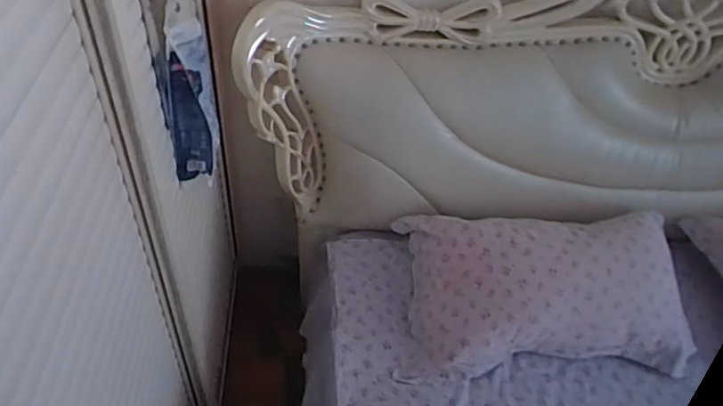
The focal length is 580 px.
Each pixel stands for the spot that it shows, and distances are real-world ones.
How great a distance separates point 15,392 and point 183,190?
0.61 meters

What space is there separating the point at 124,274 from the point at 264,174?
669mm

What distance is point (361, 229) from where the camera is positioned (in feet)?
5.32

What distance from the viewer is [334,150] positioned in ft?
5.36

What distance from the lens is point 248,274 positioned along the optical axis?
186.6cm

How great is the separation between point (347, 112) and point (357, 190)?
215 mm

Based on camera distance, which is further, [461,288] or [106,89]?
[461,288]

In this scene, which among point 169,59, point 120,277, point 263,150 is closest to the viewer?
point 169,59

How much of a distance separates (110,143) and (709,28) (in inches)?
61.65

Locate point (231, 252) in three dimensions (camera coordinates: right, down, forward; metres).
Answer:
(-0.421, 0.161, 1.898)

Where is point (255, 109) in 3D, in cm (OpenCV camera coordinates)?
(-25.6, -22.8, 141.5)

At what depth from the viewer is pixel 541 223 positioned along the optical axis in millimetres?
1353

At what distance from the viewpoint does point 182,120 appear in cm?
111.9

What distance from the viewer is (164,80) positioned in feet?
3.44

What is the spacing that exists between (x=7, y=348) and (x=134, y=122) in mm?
390

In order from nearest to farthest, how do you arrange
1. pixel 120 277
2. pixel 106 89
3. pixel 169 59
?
pixel 106 89 → pixel 169 59 → pixel 120 277

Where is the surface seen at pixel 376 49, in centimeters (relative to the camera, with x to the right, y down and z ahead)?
(3.8, -40.1, 152.6)

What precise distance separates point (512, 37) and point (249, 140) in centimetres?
80.2

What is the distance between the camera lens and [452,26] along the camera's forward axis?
1510 millimetres

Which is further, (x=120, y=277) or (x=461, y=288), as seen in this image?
(x=461, y=288)

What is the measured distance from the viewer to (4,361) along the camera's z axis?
602 mm

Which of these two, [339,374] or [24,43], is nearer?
[24,43]

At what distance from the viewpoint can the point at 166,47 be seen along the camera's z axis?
1.02 metres
